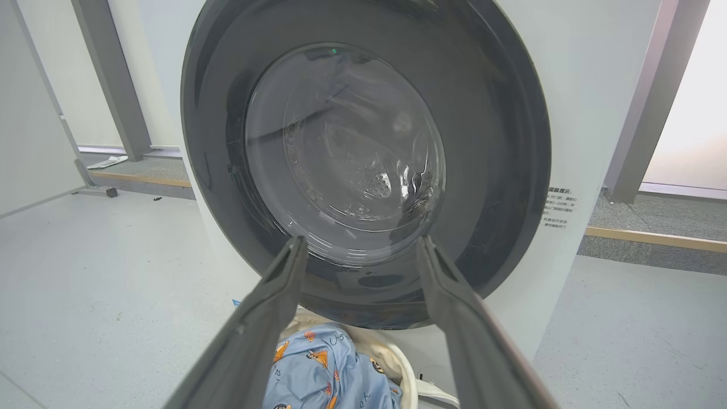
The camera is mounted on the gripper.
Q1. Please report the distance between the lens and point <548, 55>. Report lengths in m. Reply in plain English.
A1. In camera coordinates, point <548, 55> has a depth of 0.231 meters.

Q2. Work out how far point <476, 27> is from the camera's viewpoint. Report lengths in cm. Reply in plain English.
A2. Looking through the camera, point <476, 27> is about 21.1 centimeters away.

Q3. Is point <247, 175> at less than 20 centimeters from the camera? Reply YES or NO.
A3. NO

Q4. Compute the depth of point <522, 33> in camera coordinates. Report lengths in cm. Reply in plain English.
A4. The estimated depth of point <522, 33> from the camera is 23.2 centimeters.

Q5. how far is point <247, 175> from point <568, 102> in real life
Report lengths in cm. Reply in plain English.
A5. The distance from point <568, 102> to point <247, 175> is 40.0 centimeters.

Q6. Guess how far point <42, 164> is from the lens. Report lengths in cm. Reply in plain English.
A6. Point <42, 164> appears at a camera distance of 124.2 centimeters.

